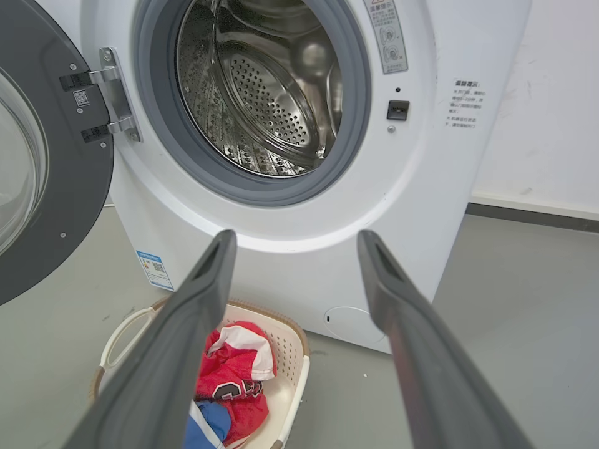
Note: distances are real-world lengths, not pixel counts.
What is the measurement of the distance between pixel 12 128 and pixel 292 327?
475 mm

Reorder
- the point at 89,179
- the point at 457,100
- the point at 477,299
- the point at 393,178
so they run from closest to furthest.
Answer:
1. the point at 457,100
2. the point at 393,178
3. the point at 89,179
4. the point at 477,299

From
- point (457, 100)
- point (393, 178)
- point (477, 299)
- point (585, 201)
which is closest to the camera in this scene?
point (457, 100)

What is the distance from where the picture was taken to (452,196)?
0.373m

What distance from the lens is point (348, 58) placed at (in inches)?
13.23

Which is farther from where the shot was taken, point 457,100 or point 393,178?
point 393,178

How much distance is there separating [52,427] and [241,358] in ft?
1.175

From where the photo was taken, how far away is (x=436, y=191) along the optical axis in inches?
14.75

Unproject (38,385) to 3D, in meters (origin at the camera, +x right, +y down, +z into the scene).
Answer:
(-0.515, 0.317, 0.575)

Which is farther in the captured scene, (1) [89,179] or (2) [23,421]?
(2) [23,421]

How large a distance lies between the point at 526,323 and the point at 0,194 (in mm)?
975

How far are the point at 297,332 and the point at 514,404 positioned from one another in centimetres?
41.7

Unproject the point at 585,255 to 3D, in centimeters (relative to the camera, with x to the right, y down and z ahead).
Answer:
(78.5, 8.5, 84.7)

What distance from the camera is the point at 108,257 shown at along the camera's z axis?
876mm

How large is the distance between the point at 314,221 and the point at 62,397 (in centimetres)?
58.3

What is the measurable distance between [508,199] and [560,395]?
0.565 metres

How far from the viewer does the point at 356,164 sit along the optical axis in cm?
40.9

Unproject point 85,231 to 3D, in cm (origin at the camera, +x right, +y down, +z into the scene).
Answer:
(-34.6, 1.0, 48.0)

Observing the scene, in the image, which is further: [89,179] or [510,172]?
[510,172]

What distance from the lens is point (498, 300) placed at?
0.735 m

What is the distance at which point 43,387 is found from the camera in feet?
1.879

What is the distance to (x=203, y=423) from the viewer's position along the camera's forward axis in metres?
0.441

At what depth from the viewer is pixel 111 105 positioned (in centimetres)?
45.5
